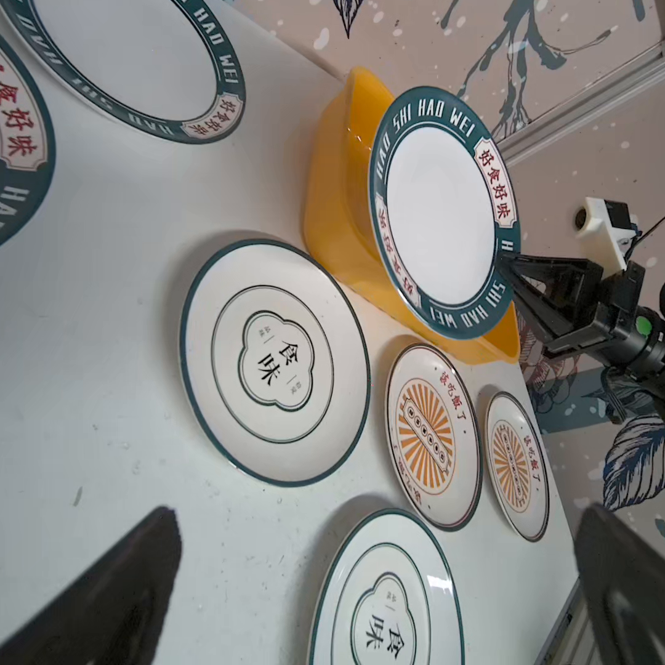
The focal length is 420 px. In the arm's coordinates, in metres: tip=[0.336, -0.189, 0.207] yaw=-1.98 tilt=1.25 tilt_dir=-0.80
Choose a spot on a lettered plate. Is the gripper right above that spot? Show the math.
Lettered plate: pixel (274, 346)
Going straight down, the gripper lands at: (66, 566)
Offset right in the image ≈ 0.094 m
Offset up in the image ≈ 0.142 m
Image right, in the arm's axes = (cos(yaw), sin(yaw)) = (cos(-1.98), sin(-1.98)) = (-0.398, -0.917)
Image up, in the arm's axes = (-sin(yaw), cos(yaw)) = (0.917, -0.398)
Move = offset right × image right + offset up × image up = 0.094 × (-0.398, -0.917) + 0.142 × (0.917, -0.398) = (0.093, -0.143) m
Target = tip + move = (0.336, -0.189) + (0.093, -0.143) = (0.429, -0.332) m
Length of the move = √(0.093² + (-0.143)²) = 0.171 m
Lined up (within 0.02 m)? 0.171 ≥ 0.02, so no
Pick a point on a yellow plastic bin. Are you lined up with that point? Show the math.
Yellow plastic bin: pixel (339, 236)
Going straight down, the gripper lands at: (66, 566)
Offset right in the image ≈ 0.112 m
Offset up in the image ≈ 0.234 m
Image right, in the arm's axes = (cos(yaw), sin(yaw)) = (cos(-1.98), sin(-1.98)) = (-0.398, -0.917)
Image up, in the arm's axes = (-sin(yaw), cos(yaw)) = (0.917, -0.398)
Move = offset right × image right + offset up × image up = 0.112 × (-0.398, -0.917) + 0.234 × (0.917, -0.398) = (0.170, -0.196) m
Target = tip + move = (0.336, -0.189) + (0.170, -0.196) = (0.506, -0.385) m
Length of the move = √(0.170² + (-0.196)²) = 0.259 m
Lined up (within 0.02 m)? 0.259 ≥ 0.02, so no
